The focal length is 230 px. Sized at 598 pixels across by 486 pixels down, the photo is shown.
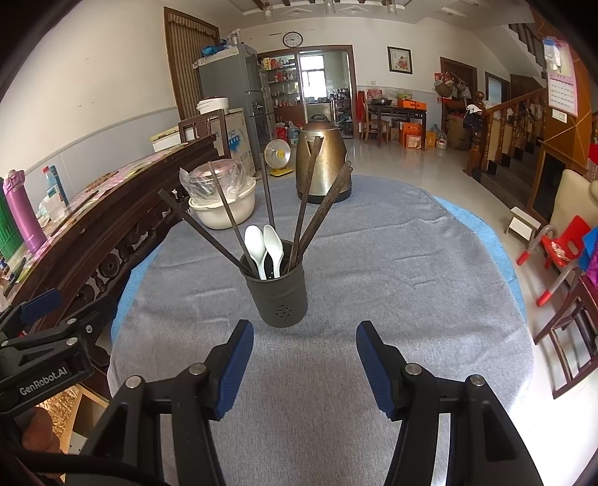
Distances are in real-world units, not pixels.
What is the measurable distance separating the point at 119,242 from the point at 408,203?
0.754 m

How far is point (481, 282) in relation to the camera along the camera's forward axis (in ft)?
1.069

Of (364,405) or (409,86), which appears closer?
(364,405)

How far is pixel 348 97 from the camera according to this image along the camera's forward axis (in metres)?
3.679

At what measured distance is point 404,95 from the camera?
315.0 cm

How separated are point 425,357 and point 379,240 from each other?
0.263m

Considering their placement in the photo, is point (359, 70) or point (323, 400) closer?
point (323, 400)

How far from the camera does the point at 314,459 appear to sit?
0.181 m

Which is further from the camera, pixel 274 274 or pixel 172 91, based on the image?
pixel 172 91

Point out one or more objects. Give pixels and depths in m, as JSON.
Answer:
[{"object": "dark grey utensil holder", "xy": [279, 295], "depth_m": 0.278}, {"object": "grey tablecloth", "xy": [374, 269], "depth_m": 0.393}, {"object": "bronze kettle", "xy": [323, 161], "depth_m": 0.527}, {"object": "plastic-wrapped pot", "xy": [235, 181], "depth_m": 0.493}]

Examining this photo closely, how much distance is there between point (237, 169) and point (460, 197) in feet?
7.518

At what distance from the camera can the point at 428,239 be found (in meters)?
0.439

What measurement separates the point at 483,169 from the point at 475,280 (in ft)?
9.904

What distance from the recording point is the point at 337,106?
3.903 m

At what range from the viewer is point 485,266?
0.342 m

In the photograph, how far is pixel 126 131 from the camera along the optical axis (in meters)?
1.181

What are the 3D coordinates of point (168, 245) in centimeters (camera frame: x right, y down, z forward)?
(-35.1, -4.8, 52.9)

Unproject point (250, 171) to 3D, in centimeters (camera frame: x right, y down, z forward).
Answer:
(-60.1, -108.1, 248.5)
